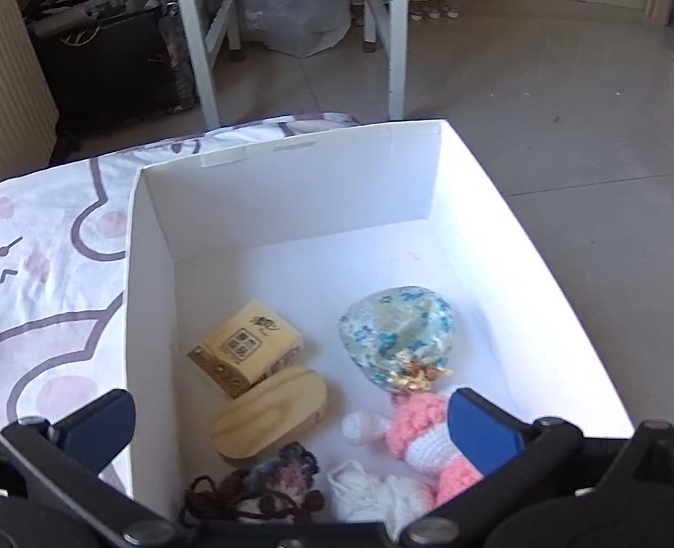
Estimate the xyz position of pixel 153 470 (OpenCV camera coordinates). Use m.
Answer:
(-0.101, 0.111, 0.241)

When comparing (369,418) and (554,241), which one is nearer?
(369,418)

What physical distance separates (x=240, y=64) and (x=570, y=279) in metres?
0.873

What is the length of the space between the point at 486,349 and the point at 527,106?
74.2cm

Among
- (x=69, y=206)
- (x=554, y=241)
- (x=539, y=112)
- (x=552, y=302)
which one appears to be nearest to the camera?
(x=552, y=302)

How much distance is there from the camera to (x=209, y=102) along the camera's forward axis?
79.3 centimetres

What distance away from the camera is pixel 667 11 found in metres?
1.380

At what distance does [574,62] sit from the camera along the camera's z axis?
3.516ft

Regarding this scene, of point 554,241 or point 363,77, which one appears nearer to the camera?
point 554,241

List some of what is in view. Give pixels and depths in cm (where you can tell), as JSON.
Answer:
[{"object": "pink-and-white crochet doll", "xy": [416, 437], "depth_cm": 29.4}, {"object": "yellow printed carton", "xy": [250, 346], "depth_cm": 35.4}, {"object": "floral pouch", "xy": [399, 333], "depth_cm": 35.7}, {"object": "white box", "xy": [155, 278]}]

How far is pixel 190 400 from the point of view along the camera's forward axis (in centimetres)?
34.7

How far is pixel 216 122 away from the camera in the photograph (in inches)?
32.50

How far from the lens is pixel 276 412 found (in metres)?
0.324

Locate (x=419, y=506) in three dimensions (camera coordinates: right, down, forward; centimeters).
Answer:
(5.3, 14.1, 26.7)

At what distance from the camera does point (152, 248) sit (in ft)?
1.187

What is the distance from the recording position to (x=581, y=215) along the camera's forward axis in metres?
0.722

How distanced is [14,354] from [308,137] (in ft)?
1.104

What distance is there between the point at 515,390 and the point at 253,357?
20.2 centimetres
